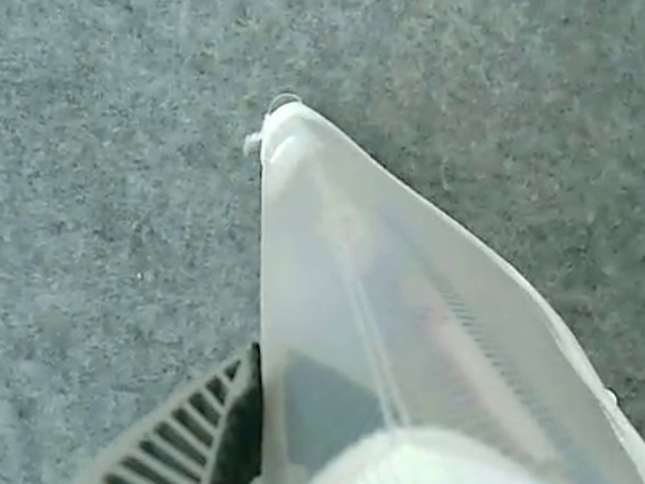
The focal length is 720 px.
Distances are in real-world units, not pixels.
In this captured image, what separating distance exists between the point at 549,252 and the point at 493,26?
91 mm

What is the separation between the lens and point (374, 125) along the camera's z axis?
28.1 centimetres

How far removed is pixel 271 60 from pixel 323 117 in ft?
0.093

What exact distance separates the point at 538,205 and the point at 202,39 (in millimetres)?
144

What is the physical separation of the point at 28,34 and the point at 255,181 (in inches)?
3.75

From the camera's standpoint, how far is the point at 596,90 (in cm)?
29.1

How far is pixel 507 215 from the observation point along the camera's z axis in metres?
0.287

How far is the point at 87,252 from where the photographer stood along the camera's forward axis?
269 mm

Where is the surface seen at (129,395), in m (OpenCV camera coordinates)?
(-0.072, 0.057, 0.269)

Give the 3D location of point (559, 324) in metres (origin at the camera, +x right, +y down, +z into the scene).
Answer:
(0.095, 0.033, 0.288)

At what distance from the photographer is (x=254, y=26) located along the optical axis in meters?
0.277

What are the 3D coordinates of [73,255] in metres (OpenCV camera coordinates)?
(-0.091, 0.005, 0.268)

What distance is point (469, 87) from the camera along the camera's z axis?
286 mm

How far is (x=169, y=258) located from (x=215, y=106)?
5.9 centimetres

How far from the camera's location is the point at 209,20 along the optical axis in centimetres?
27.6

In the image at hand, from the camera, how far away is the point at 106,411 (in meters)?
0.268

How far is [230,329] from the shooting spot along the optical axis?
0.899 ft

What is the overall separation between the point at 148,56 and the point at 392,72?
0.299 feet
